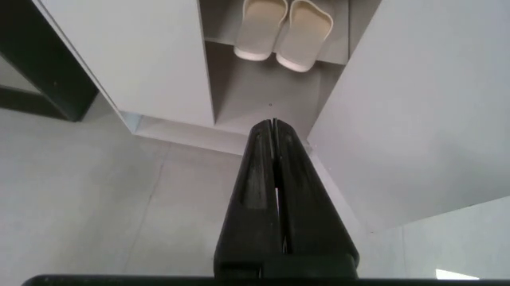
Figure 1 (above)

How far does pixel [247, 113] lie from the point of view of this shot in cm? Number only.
66.8
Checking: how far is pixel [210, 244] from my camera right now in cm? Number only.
65.4
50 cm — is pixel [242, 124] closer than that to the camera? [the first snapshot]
no
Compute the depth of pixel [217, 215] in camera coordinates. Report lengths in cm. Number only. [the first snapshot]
67.6
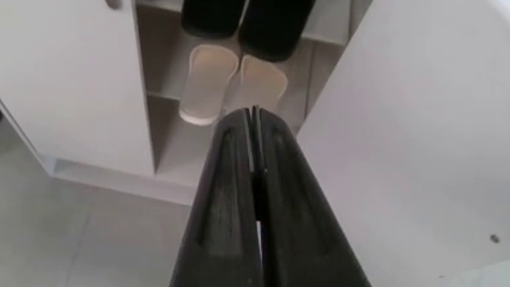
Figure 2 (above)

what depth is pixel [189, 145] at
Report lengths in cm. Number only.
86.4
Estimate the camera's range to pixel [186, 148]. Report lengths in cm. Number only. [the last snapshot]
86.3
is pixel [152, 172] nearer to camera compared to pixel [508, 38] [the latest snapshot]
no
